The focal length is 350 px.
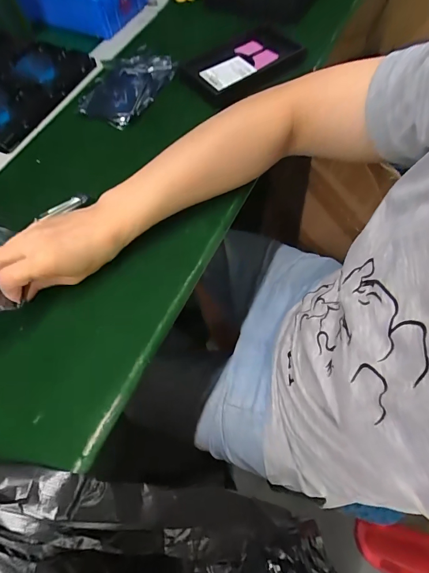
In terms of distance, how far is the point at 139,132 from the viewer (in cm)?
49.0

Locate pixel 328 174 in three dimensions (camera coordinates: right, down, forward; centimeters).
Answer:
(18.7, -18.4, 58.2)

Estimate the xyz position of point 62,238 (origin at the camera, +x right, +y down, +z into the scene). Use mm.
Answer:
(-135, -43, 315)

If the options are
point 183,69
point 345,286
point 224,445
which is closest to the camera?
point 345,286

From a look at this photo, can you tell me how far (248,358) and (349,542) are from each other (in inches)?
27.87

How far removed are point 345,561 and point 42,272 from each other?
1.036m

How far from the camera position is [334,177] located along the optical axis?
57.8 centimetres

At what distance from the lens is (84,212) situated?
34.6 centimetres

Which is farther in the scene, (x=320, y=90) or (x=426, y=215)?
(x=320, y=90)

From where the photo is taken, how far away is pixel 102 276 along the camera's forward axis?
14.38 inches

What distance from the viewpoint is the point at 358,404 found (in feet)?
0.928

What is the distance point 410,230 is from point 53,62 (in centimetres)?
64.2

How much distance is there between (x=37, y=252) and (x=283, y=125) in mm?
263

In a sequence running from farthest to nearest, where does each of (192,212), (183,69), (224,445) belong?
(224,445) → (183,69) → (192,212)

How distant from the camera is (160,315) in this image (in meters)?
0.402

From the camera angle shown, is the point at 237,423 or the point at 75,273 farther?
the point at 237,423

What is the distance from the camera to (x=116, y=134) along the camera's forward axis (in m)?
0.490

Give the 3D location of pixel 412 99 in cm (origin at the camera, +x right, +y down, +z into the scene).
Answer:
(14.9, -14.0, 26.6)

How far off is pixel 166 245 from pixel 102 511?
0.819ft

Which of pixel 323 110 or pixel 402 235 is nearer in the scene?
pixel 402 235

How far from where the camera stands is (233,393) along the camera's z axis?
54.9 cm

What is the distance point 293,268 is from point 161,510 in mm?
419

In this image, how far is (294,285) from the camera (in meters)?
0.592
